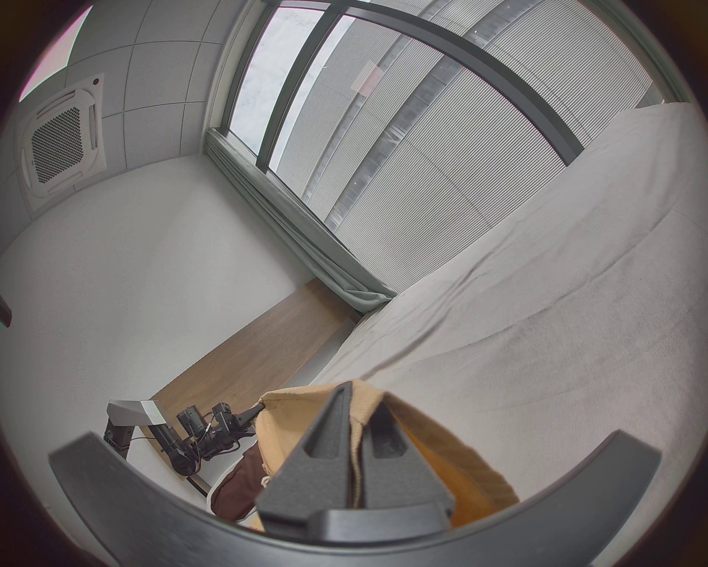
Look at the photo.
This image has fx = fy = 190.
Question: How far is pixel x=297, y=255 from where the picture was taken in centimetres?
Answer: 153.0 cm

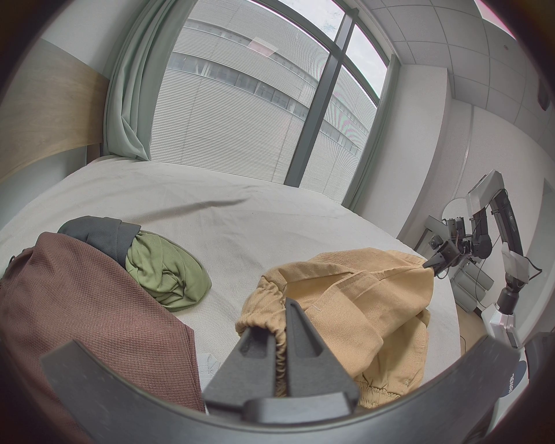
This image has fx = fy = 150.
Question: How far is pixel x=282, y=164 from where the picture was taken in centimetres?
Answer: 143.2 cm

